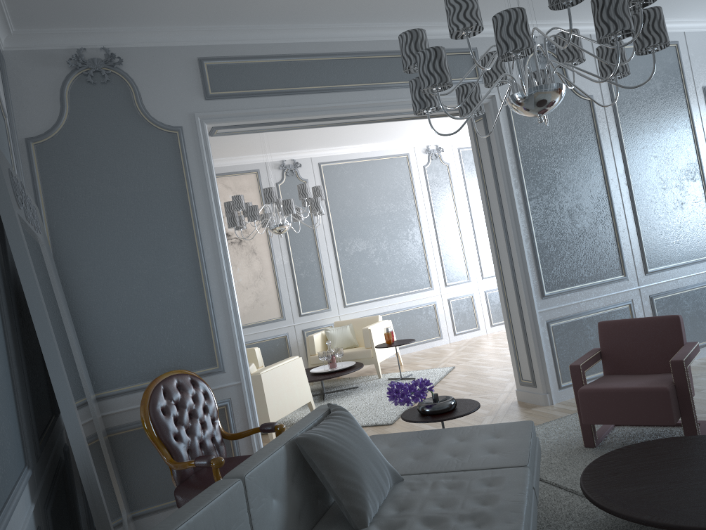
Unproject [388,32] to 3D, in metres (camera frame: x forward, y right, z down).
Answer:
(4.14, 0.24, -1.56)

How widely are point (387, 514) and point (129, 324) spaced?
77.3 inches

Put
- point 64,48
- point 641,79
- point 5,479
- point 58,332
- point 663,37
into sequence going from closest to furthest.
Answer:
point 5,479
point 663,37
point 58,332
point 64,48
point 641,79

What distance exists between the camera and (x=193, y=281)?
357cm

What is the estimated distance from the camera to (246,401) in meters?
3.62

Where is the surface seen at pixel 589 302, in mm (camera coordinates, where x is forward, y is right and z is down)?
(4605, 1750, 277)

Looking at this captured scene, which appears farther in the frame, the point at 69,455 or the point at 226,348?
the point at 226,348

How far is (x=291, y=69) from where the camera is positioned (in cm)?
388

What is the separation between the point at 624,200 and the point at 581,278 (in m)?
0.76

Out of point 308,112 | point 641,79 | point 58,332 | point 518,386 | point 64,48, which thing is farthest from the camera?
point 641,79

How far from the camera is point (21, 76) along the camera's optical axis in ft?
10.9

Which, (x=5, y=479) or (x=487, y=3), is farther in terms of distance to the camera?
(x=487, y=3)

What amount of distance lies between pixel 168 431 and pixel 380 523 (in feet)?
4.80

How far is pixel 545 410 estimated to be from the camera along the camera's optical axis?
4.31 meters

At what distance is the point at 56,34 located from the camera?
11.0 ft

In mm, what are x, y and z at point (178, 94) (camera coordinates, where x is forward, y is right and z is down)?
(3615, -1020, -993)

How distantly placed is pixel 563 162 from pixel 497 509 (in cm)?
326

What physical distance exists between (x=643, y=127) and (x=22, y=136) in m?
4.40

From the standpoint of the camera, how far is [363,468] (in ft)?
6.92

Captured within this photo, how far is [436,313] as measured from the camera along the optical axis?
8237mm

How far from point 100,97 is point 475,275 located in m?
6.03

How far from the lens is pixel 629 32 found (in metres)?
2.05

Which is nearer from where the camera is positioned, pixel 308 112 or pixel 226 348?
pixel 226 348
